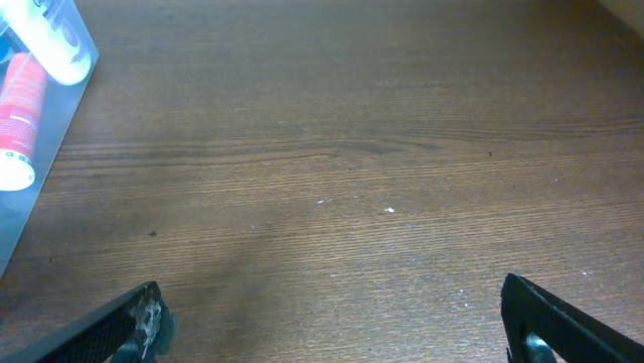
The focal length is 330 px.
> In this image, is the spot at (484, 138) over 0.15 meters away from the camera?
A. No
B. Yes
B.
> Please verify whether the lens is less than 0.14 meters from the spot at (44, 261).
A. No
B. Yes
A.
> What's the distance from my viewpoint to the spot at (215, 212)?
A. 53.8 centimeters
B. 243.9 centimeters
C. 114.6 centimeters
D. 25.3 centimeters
D.
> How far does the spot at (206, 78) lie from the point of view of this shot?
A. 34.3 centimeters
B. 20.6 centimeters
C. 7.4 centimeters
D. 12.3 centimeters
A.
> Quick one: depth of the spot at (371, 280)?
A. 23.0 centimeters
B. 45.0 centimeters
A.
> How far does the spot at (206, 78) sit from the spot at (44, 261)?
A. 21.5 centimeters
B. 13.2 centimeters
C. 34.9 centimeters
A.
